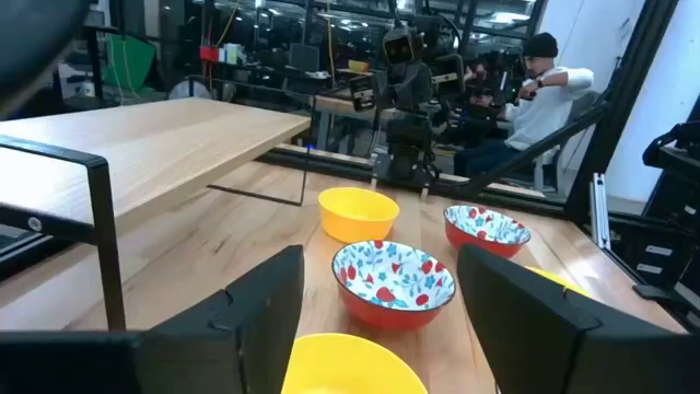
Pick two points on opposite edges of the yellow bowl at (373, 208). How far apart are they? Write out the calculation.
True size ~ 11.1 cm
Opposite edges: (322, 215), (397, 215)
Size in pixels = 397 - 322 = 75 px
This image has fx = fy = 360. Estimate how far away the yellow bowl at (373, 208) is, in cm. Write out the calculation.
Depth = focal length * true size / size in pixels = 360 * 11.1 / 75 = 53.3 cm
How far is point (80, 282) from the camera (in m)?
0.346
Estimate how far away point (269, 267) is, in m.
0.086
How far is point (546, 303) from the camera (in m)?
0.068
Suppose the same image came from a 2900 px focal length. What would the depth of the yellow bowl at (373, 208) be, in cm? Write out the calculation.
Depth = focal length * true size / size in pixels = 2900 * 11.1 / 75 = 429.2 cm
